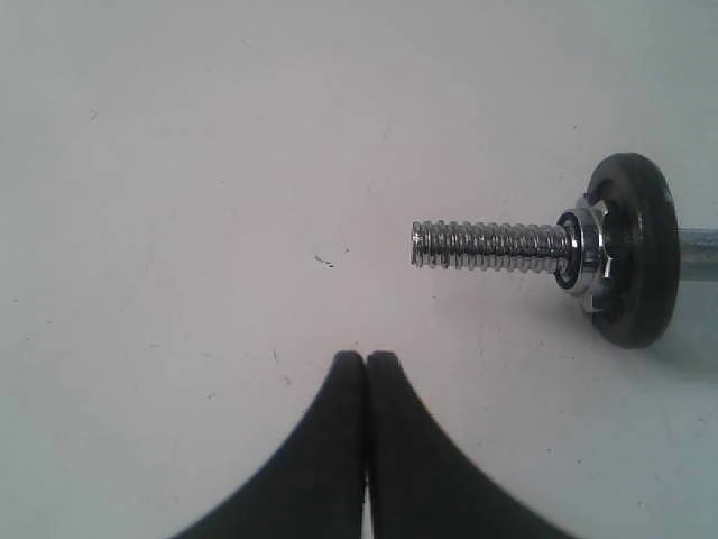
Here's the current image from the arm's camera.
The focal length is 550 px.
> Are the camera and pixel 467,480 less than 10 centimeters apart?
Yep
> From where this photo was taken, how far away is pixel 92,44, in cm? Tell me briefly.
Somewhere near 51.1 centimeters.
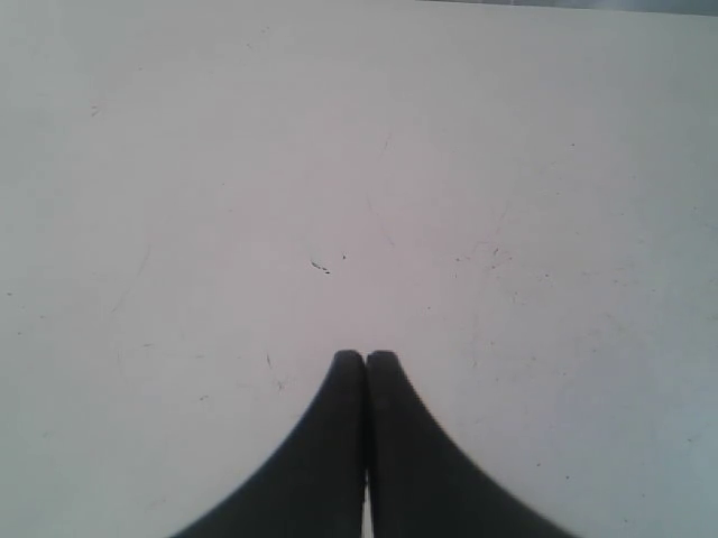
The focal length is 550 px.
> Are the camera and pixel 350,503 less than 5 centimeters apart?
Nope
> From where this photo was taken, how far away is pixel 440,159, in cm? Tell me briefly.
Somewhere near 39.0 centimeters.
